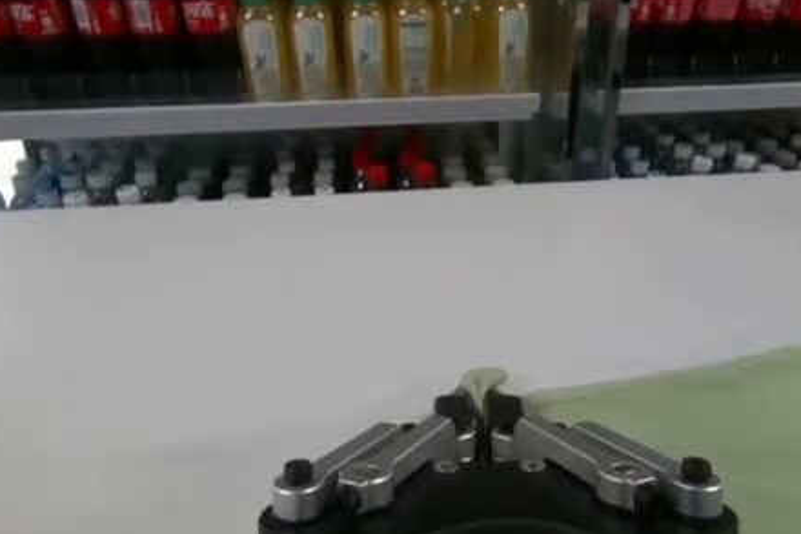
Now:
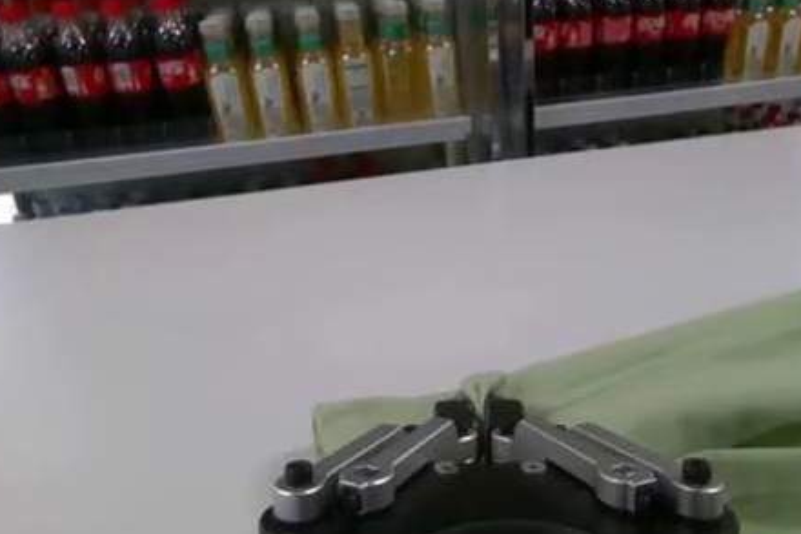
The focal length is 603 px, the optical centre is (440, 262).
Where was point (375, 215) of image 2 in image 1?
[460, 255]
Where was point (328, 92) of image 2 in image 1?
[379, 51]
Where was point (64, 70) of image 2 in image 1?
[74, 1]
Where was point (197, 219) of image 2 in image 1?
[212, 235]
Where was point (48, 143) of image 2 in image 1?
[53, 86]
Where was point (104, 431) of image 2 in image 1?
out of view
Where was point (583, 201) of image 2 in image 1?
[753, 260]
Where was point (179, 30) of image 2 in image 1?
out of view
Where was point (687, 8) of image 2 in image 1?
out of view
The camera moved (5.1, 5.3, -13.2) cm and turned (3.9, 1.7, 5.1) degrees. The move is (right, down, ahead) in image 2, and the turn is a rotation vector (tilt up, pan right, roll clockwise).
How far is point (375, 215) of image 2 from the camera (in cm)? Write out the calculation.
In image 1: (460, 255)
Lens distortion: small
Corrected for the turn = (460, 255) rotated by (-3.9, -1.7, -5.1) degrees = (443, 295)
Parallax in y = 295 - 215 = 80 px
Pixels from centre = 295 - 262 = 33 px
Depth = (focal length · move down - pixels from centre · move ahead) / parallax = (603 · 5.3 - 33 · (-13.2)) / 80 = (3195.9 - (-435.6)) / 80 = 3631.5 / 80 = 45.4 cm
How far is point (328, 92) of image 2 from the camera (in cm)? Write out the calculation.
In image 1: (379, 51)
Lens distortion: small
Corrected for the turn = (379, 51) rotated by (-3.9, -1.7, -5.1) degrees = (346, 102)
Parallax in x = 346 - 328 = 18 px
Pixels from centre = 346 - 440 = -94 px
Depth = (focal length · move right - pixels from centre · move ahead) / parallax = (603 · 5.1 - (-94) · (-13.2)) / 18 = (3075.3 - 1240.8) / 18 = 1834.5 / 18 = 101.9 cm
